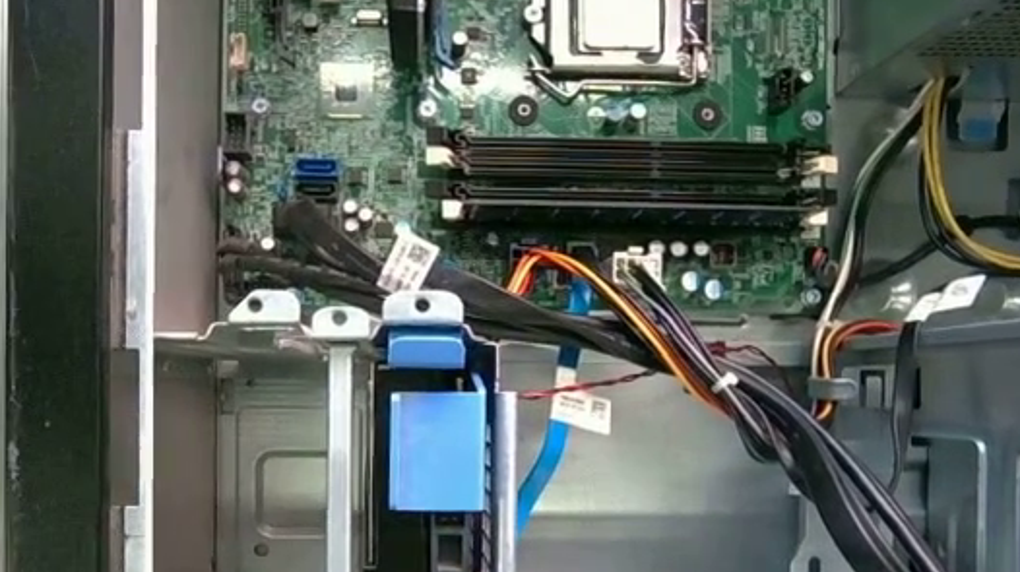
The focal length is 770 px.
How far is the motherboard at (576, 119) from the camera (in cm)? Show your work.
Actual size: about 24.1 cm
Opposite edges: (223, 119), (827, 119)
Size in pixels = 827 - 223 = 604 px
Depth = focal length * actual size / size in pixels = 770 * 24.1 / 604 = 30.7 cm
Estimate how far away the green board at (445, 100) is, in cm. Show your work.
Actual size: about 24.2 cm
Opposite edges: (223, 100), (825, 100)
Size in pixels = 825 - 223 = 602 px
Depth = focal length * actual size / size in pixels = 770 * 24.2 / 602 = 31.0 cm
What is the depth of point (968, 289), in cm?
23.4
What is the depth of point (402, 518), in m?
0.172
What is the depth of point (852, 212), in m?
0.305
